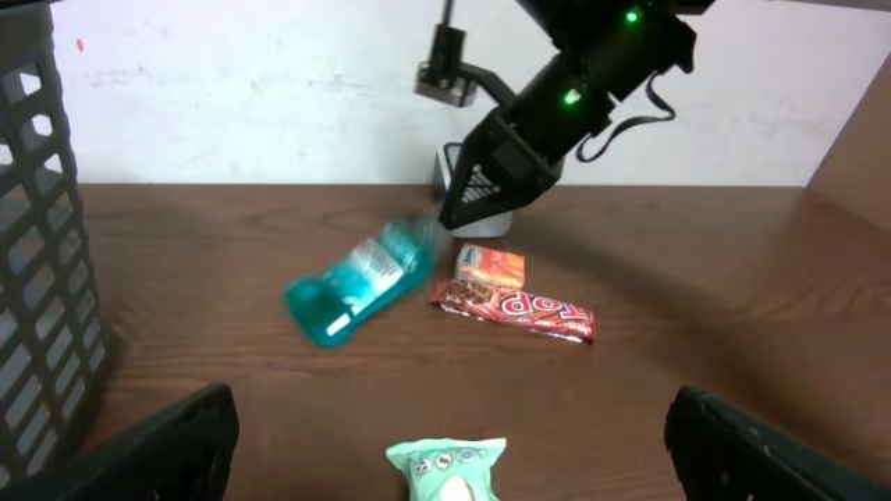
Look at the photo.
how long is the thing, the red-orange candy wrapper at 499,305
A. 291mm
B. 97mm
C. 505mm
D. 168mm
Answer:
D. 168mm
Which is further into the scene, the teal packet at 336,298 or the small orange packet at 490,266?
A. the teal packet
B. the small orange packet
Answer:
B. the small orange packet
Estimate depth: the red-orange candy wrapper at 499,305.
A. 279mm
B. 166mm
C. 469mm
Answer:
C. 469mm
What's the physical length of the small orange packet at 490,266?
A. 77mm
B. 156mm
C. 315mm
Answer:
A. 77mm
How distant is the teal packet at 336,298 from the small orange packet at 490,266?
A. 183mm
B. 85mm
Answer:
A. 183mm
